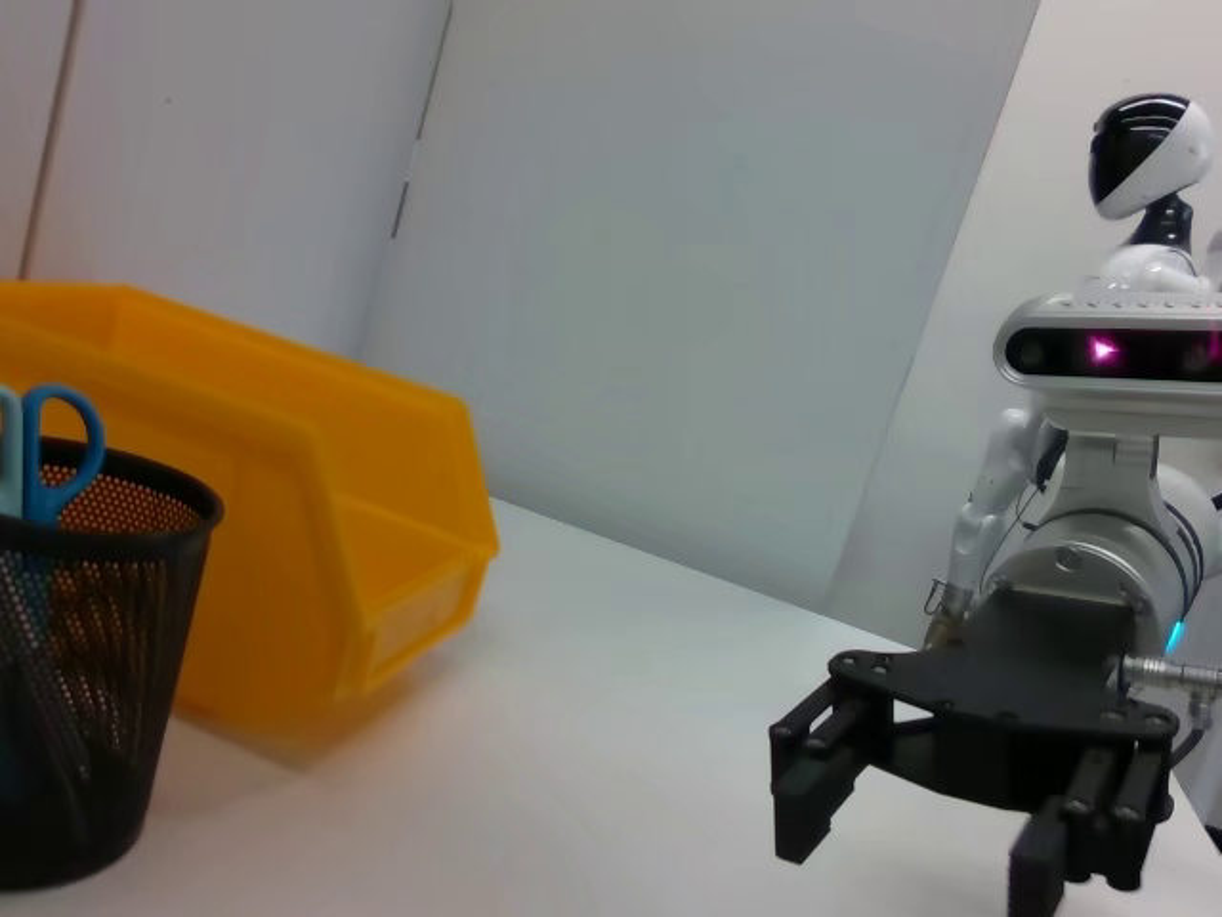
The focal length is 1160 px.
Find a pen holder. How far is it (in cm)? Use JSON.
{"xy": [79, 688], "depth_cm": 30.6}
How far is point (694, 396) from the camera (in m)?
0.854
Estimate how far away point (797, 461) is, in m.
0.844
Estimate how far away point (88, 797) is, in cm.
31.7
